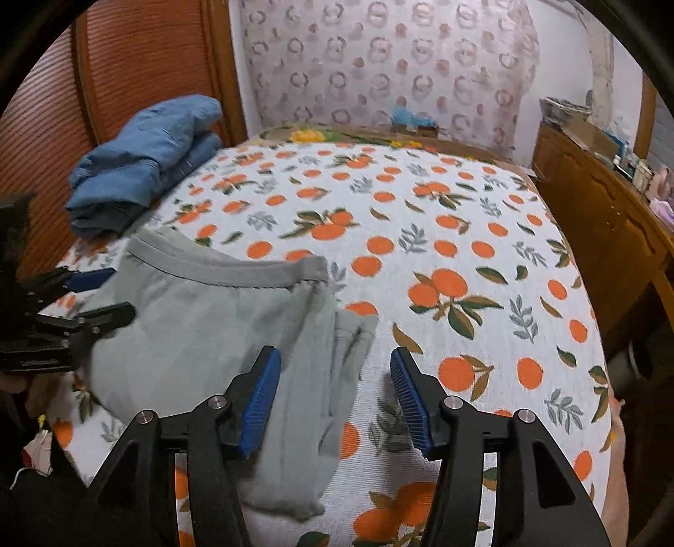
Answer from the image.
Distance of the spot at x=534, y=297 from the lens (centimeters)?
16.7 centimeters.
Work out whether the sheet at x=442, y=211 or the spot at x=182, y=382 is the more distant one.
The sheet at x=442, y=211.
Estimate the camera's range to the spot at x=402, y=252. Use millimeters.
202 millimeters.
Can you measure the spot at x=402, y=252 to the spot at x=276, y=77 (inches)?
91.0 inches.
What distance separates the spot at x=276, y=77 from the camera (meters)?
1.626 meters.
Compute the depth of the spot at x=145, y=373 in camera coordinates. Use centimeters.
12.1 centimeters.
